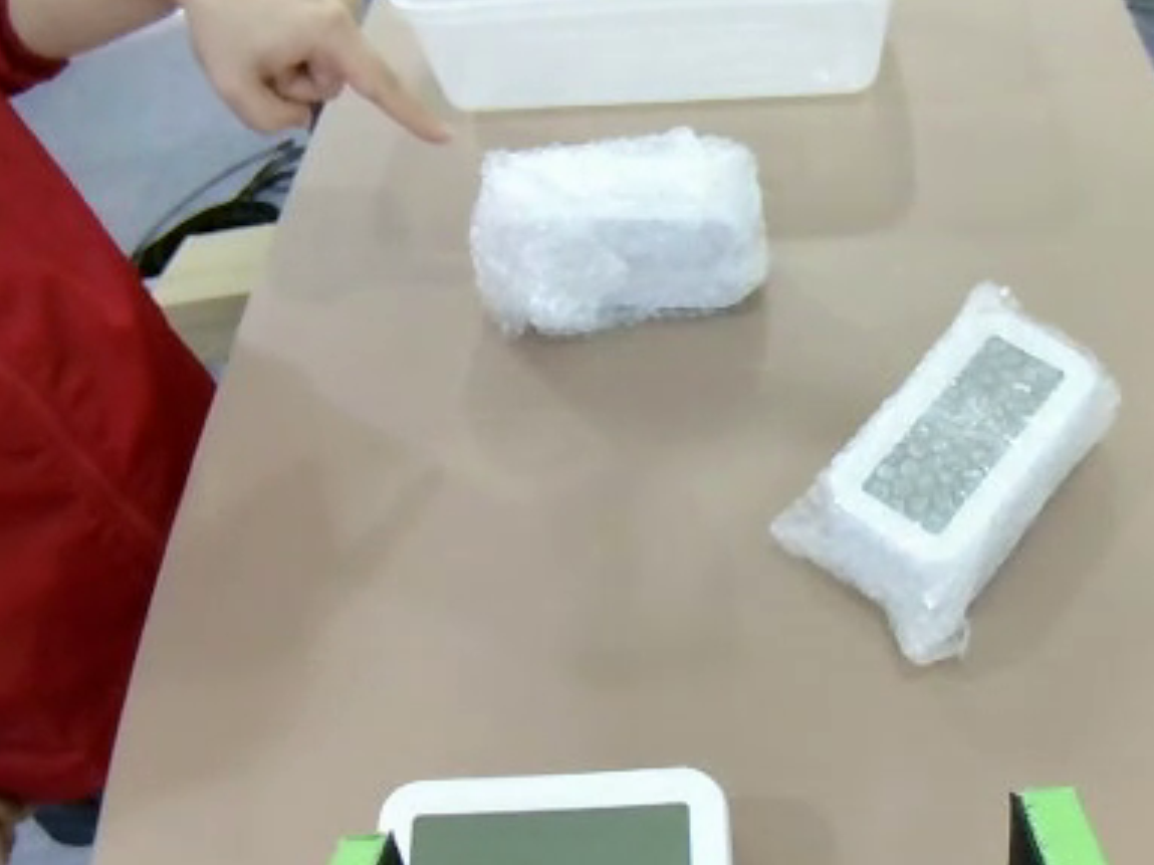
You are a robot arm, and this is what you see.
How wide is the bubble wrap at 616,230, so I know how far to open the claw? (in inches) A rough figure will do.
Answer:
Roughly 4 inches
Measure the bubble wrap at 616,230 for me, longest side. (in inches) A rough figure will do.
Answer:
Roughly 6 inches
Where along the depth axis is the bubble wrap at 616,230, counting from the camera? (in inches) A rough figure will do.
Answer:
Roughly 21 inches
